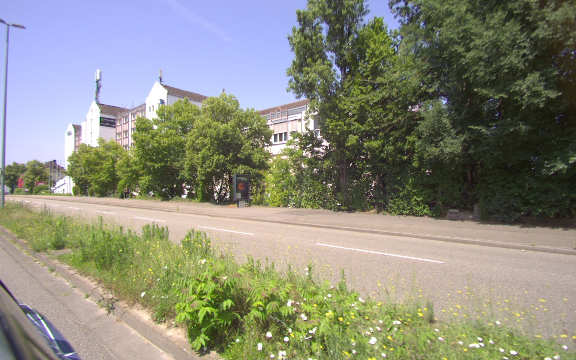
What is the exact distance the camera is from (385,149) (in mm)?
14790

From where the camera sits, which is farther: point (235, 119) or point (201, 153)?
point (235, 119)

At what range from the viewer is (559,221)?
11.3 meters

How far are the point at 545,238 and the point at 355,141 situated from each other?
8331mm

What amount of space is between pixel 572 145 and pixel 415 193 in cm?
583

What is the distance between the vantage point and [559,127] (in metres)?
10.8

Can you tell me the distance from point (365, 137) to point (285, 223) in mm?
7485

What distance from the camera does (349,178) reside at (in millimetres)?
17080

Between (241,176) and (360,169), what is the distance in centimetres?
894

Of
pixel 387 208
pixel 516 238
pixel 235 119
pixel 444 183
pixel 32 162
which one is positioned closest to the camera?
pixel 516 238

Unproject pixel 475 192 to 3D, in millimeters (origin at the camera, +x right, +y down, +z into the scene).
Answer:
(8495, 580, 13278)

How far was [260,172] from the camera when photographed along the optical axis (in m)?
22.0

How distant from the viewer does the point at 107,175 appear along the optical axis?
4088 centimetres

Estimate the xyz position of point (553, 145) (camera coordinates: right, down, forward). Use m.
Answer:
(9.99, -1.22, 11.08)

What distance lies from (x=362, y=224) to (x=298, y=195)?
7718 millimetres

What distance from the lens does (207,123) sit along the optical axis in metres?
24.1

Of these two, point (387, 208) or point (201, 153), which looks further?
point (201, 153)

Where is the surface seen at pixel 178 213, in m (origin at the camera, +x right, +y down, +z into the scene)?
(-6.89, 2.18, 19.62)

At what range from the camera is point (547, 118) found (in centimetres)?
1078

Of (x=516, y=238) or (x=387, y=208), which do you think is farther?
(x=387, y=208)

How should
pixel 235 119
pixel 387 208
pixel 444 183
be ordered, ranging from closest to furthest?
pixel 444 183, pixel 387 208, pixel 235 119

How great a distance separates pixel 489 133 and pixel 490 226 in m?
3.52

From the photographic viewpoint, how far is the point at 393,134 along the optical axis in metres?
15.6
